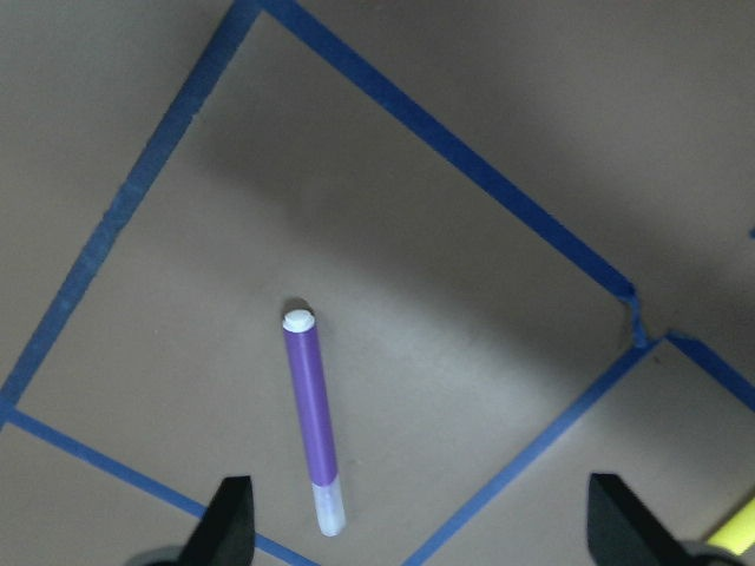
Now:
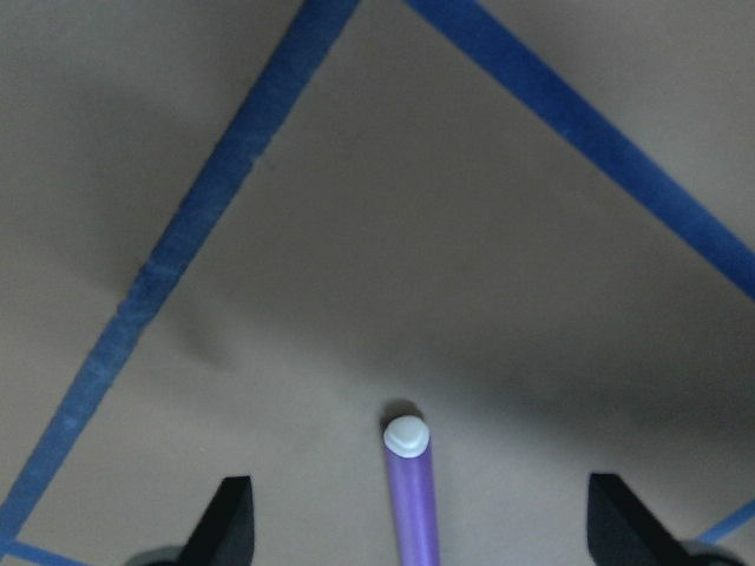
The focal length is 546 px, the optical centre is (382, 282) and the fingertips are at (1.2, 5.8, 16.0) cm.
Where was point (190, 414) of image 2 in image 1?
[149, 303]
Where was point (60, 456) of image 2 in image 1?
[55, 333]
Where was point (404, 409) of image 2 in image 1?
[295, 305]
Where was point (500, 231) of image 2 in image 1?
[353, 167]
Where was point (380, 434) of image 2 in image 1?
[280, 321]
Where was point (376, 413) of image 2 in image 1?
[277, 307]
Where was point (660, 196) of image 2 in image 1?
[451, 149]
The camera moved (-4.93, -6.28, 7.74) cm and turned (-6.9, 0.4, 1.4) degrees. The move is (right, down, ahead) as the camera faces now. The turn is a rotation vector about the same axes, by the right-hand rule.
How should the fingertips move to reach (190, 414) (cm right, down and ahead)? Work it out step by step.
Same point in image 1: (149, 303)
Lens distortion: small
Without the rotation = (149, 303) rotated by (6.9, -0.4, -1.4) degrees = (144, 243)
Disparity in y = 243 - 414 = -171 px
Pixels from centre = 243 - 282 = -39 px
Depth = (focal length * move down - pixels from centre * move ahead) / disparity = (546 * (-6.28) - (-39) * 7.74) / (-171) = (-3428.88 - (-301.86)) / (-171) = -3127.02 / (-171) = 18.3 cm
Right of the camera = (x - centre x) * depth / focal length = (190 - 382) * 18.3 / 546 = -6.4 cm
Down from the camera = (y - centre y) * depth / focal length = (414 - 282) * 18.3 / 546 = 4.4 cm
From the fingertips = (right, down, depth) - fingertips = (-6.4, 4.4, 18.3) - (1.2, 5.8, 16.0) = (-7.6, -1.4, 2.3) cm
Between the fingers? no
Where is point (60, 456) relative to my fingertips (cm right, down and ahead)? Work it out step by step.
Same point in image 1: (55, 333)
Lens distortion: small
Without the rotation = (55, 333) rotated by (6.9, -0.4, -1.4) degrees = (52, 275)
Disparity in y = 275 - 456 = -181 px
Pixels from centre = 275 - 282 = -7 px
Depth = (focal length * move down - pixels from centre * move ahead) / disparity = (546 * (-6.28) - (-7) * 7.74) / (-181) = (-3428.88 - (-54.18)) / (-181) = -3374.7 / (-181) = 18.6 cm
Right of the camera = (x - centre x) * depth / focal length = (60 - 382) * 18.6 / 546 = -11.0 cm
Down from the camera = (y - centre y) * depth / focal length = (456 - 282) * 18.6 / 546 = 5.9 cm
From the fingertips = (right, down, depth) - fingertips = (-11.0, 5.9, 18.6) - (1.2, 5.8, 16.0) = (-12.2, 0.1, 2.6) cm
Between the fingers? no
